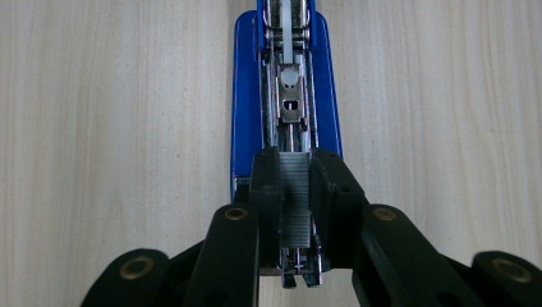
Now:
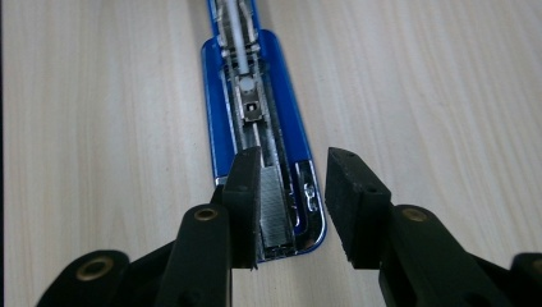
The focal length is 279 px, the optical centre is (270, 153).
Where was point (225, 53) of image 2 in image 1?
[269, 34]
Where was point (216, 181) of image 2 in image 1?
[235, 178]
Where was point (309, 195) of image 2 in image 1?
hidden
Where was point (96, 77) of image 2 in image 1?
[107, 34]
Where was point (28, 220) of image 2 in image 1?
[13, 189]
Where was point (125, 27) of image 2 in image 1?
out of view
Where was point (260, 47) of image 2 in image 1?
[310, 34]
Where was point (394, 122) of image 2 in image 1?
[437, 141]
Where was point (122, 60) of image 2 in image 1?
[139, 18]
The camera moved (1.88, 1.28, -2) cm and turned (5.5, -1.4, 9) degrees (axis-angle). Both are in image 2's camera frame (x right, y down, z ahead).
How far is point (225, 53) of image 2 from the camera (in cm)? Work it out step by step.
Match in image 1: (269, 34)
Lens distortion: small
Corrected for the turn = (269, 34) rotated by (-5.5, 1.4, -9) degrees = (260, 65)
Parallax in x = 260 - 225 = 35 px
Pixels from centre = 260 - 270 = -10 px
Depth = (focal length * move right - pixels from centre * move ahead) / parallax = (279 * 1.88 - (-10) * (-2)) / 35 = (524.52 - 20) / 35 = 504.52 / 35 = 14.4 cm
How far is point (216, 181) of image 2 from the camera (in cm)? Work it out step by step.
Match in image 1: (235, 178)
Lens distortion: small
Corrected for the turn = (235, 178) rotated by (-5.5, 1.4, -9) degrees = (248, 210)
Parallax in x = 248 - 216 = 32 px
Pixels from centre = 248 - 270 = -22 px
Depth = (focal length * move right - pixels from centre * move ahead) / parallax = (279 * 1.88 - (-22) * (-2)) / 32 = (524.52 - 44) / 32 = 480.52 / 32 = 15.0 cm
